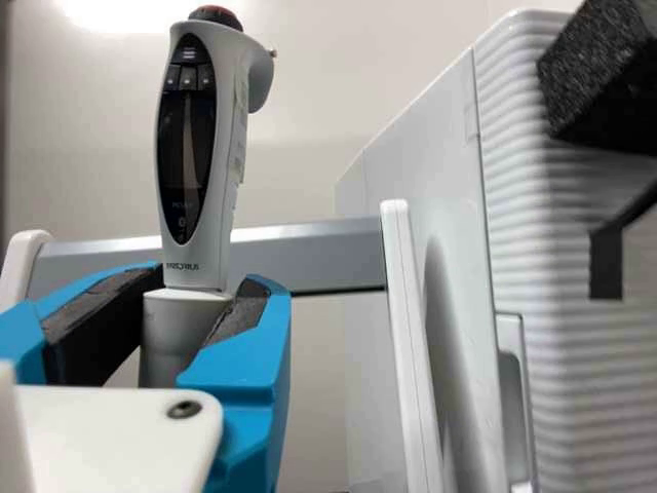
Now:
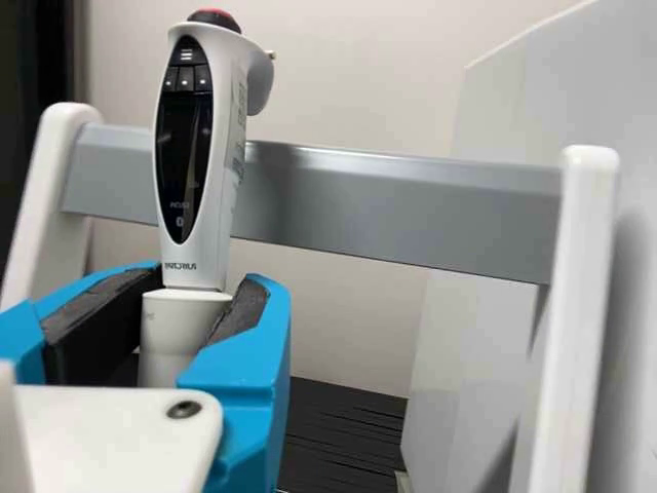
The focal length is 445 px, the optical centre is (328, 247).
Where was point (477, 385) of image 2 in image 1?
[388, 411]
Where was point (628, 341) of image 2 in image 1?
[449, 316]
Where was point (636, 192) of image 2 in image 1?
[430, 226]
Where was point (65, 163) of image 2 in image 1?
[29, 273]
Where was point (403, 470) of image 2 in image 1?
out of view
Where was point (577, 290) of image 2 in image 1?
[401, 282]
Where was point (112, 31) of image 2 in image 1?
[29, 198]
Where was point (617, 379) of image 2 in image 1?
[450, 344]
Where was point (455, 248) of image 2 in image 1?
[327, 274]
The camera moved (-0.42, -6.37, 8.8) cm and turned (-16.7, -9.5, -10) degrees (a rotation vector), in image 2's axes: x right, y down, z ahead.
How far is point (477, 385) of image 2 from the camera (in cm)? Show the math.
Match in image 1: (388, 411)
Lens distortion: small
Without the rotation = (388, 411) rotated by (16.7, 9.5, 10) degrees = (441, 291)
Shift in y = 291 - 385 = -94 px
Pixels from centre = 291 - 247 = 44 px
Depth = (focal length × move down - pixels from centre × move ahead) / shift = (445 × (-6.37) - 44 × 8.8) / (-94) = (-2834.65 - 387.2) / (-94) = -3221.85 / (-94) = 34.3 cm
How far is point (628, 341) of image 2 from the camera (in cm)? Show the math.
Match in image 1: (449, 316)
Lens distortion: small
Without the rotation = (449, 316) rotated by (16.7, 9.5, 10) degrees = (528, 214)
Shift in y = 214 - 341 = -127 px
Pixels from centre = 214 - 247 = -33 px
Depth = (focal length × move down - pixels from centre × move ahead) / shift = (445 × (-6.37) - (-33) × 8.8) / (-127) = (-2834.65 - (-290.4)) / (-127) = -2544.25 / (-127) = 20.0 cm
